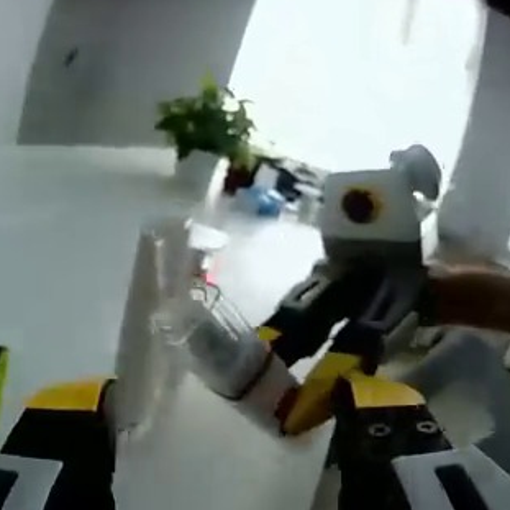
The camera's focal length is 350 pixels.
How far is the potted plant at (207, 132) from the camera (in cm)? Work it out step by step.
Actual span ≈ 26.6 cm
Edge pixels: (176, 150), (247, 112)
Apparent span = sqrt((247 - 176)^2 + (150 - 112)^2) = 81 px
Distance from the camera = focal length * actual span / apparent span = 350 * 26.6 / 81 = 114.9 cm
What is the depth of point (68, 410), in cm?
8.5
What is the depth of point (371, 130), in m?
2.18
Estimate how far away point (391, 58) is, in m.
2.02
